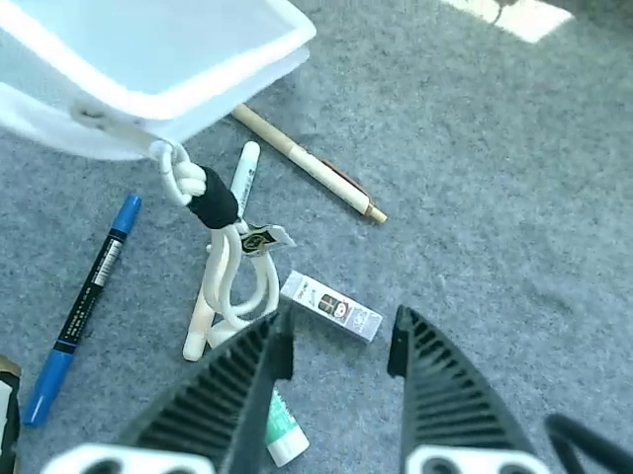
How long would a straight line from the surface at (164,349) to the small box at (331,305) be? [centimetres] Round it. 10 centimetres
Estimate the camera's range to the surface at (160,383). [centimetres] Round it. 25 centimetres
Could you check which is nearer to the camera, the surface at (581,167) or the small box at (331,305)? The small box at (331,305)
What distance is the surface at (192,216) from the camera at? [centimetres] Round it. 29 centimetres
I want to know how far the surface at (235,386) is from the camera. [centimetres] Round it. 9 centimetres
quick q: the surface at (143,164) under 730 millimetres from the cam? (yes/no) Yes
